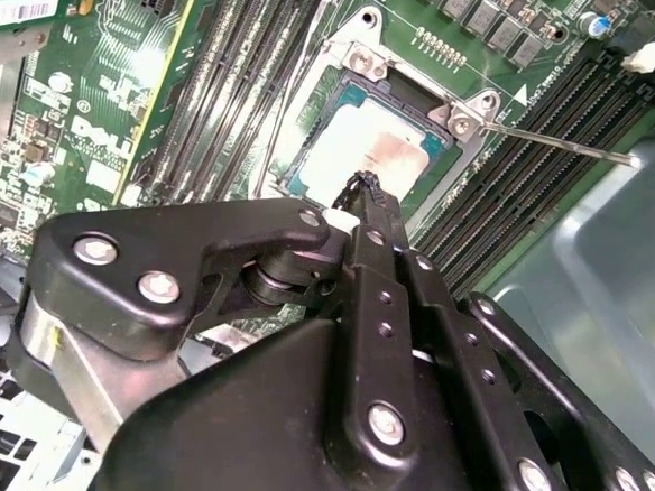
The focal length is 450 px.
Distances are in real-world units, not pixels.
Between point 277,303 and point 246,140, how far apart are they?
94mm

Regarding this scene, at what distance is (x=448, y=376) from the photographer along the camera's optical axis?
0.293 ft

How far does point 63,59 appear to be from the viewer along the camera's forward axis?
0.570 feet

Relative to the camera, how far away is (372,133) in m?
0.17

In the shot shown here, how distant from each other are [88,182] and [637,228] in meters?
0.23

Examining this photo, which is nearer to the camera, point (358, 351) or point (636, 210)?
point (358, 351)

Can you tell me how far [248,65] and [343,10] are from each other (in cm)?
4.1

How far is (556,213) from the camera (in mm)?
198

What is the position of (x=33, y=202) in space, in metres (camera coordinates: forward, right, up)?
(0.211, -0.139, 0.020)

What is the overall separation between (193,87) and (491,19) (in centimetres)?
11.3

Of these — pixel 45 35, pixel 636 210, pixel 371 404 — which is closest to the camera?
pixel 371 404

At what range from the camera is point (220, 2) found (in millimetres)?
155

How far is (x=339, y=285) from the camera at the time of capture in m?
0.11

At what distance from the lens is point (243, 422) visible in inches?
2.47

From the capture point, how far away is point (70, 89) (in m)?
0.18

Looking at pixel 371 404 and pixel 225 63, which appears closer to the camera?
pixel 371 404

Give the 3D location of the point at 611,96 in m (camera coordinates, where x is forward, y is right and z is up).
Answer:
(0.165, 0.109, 0.057)

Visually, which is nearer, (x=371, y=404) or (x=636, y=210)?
(x=371, y=404)

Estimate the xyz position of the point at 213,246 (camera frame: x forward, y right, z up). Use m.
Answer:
(0.090, -0.023, 0.000)

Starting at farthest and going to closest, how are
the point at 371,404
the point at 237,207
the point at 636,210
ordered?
1. the point at 636,210
2. the point at 237,207
3. the point at 371,404

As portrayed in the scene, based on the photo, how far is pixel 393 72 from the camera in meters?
0.17
